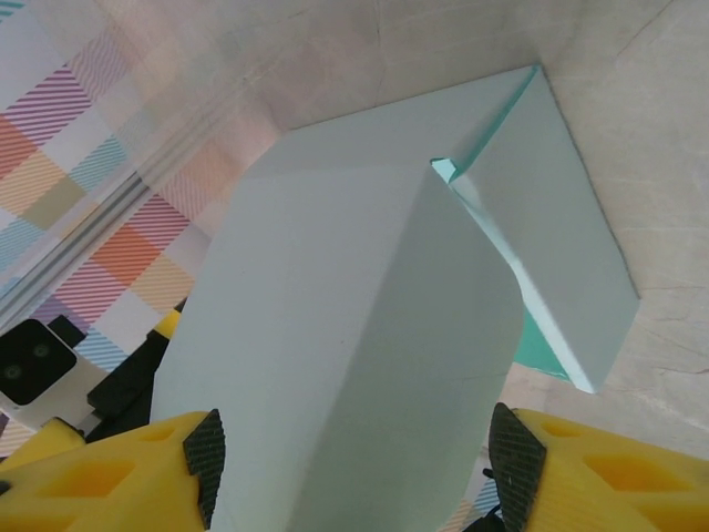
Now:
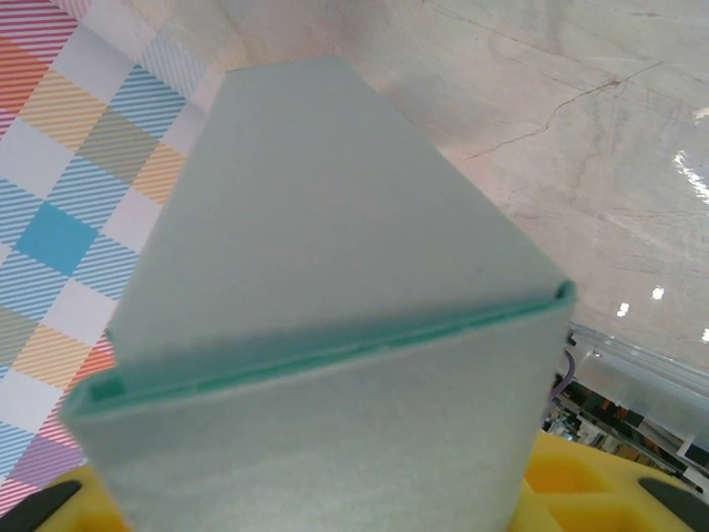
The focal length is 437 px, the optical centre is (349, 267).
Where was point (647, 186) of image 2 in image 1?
[611, 368]
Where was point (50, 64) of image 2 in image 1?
[162, 251]
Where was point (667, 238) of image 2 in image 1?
[641, 408]
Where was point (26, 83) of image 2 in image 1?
[141, 264]
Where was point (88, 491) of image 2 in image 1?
on the gripper
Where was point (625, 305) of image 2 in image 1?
hidden
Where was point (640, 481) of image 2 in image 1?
on the gripper
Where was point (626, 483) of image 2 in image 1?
on the gripper
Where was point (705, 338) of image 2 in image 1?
out of view
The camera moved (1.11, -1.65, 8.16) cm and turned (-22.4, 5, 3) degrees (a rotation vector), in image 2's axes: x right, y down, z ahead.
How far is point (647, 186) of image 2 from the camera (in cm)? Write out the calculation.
Same point in image 1: (611, 368)
Lens distortion: small
Without the rotation = (611, 368) rotated by (22.4, -5, -3) degrees = (560, 182)
Parallax in x = 560 - 647 = -87 px
Pixels from centre = 560 - 349 = 211 px
Depth = (focal length * move right - pixels from centre * move ahead) / parallax = (437 * 1.11 - 211 * 8.16) / (-87) = (485.07 - 1721.76) / (-87) = -1236.69 / (-87) = 14.2 cm
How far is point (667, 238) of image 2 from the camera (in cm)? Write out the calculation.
Same point in image 1: (641, 408)
Lens distortion: small
Without the rotation = (641, 408) rotated by (22.4, -5, -3) degrees = (581, 217)
Parallax in x = 581 - 667 = -86 px
Pixels from centre = 581 - 349 = 232 px
Depth = (focal length * move right - pixels from centre * move ahead) / parallax = (437 * 1.11 - 232 * 8.16) / (-86) = (485.07 - 1893.12) / (-86) = -1408.05 / (-86) = 16.4 cm
